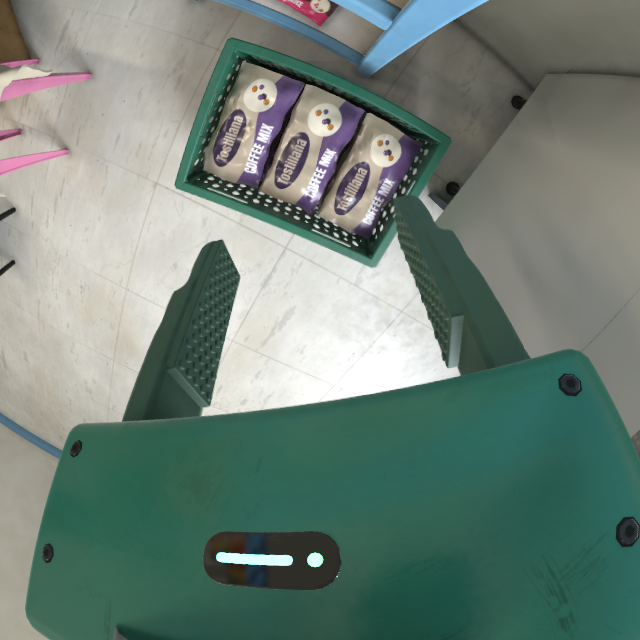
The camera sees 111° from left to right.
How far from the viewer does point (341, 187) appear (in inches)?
27.18

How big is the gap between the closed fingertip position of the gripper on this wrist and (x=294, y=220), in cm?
62.1

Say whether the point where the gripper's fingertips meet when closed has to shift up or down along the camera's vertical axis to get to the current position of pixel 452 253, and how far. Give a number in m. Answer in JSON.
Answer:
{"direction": "down", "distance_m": 0.019}

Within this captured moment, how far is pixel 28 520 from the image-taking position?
1403 millimetres

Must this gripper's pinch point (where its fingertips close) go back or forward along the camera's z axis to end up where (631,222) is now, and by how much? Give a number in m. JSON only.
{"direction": "forward", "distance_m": 0.139}

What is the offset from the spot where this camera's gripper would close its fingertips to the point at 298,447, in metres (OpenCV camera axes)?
(0.001, 0.057, -0.095)

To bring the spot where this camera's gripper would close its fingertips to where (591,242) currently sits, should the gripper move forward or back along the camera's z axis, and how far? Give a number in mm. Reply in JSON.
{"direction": "forward", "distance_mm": 198}

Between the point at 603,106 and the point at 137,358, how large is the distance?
1.705 m

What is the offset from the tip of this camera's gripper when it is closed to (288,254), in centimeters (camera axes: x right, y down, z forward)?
(-9.4, -16.5, 86.8)

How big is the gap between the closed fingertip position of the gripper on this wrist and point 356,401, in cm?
10.5

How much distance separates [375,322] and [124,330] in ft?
3.294

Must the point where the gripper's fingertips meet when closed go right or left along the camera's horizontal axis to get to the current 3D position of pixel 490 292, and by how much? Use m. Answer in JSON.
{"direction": "right", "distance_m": 0.046}

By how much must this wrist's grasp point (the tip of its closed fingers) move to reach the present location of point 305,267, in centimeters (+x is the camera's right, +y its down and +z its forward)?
(-4.2, -12.8, 89.4)

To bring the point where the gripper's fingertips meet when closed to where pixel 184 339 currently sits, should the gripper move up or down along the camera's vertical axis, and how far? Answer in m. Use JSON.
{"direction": "down", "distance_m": 0.044}

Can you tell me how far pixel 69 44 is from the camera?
547 mm

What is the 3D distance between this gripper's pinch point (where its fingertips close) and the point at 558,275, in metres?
0.419

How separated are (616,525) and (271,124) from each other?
2.432 feet

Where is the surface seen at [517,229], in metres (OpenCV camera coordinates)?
(0.347, -0.159, 0.494)

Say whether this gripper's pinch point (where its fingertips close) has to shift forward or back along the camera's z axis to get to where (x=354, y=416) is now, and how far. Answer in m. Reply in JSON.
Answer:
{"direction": "back", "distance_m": 0.094}

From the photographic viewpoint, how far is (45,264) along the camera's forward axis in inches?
39.65
